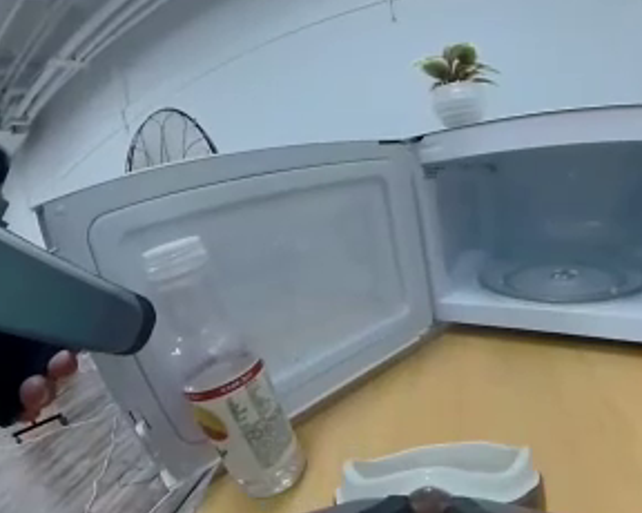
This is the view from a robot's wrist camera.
(1) Which one is farther, camera-wise: the spot at pixel <631, 476> or the spot at pixel <422, 279>?
Solution: spot at pixel <422, 279>
(2) I need to know if the spot at pixel <594, 328> is closer than 0.1 meters to the camera. (Y/N)
Solution: N
(3) Can you tell how far the spot at pixel <438, 382> is from the camera (meters)? No need to be exact.
Solution: 0.32
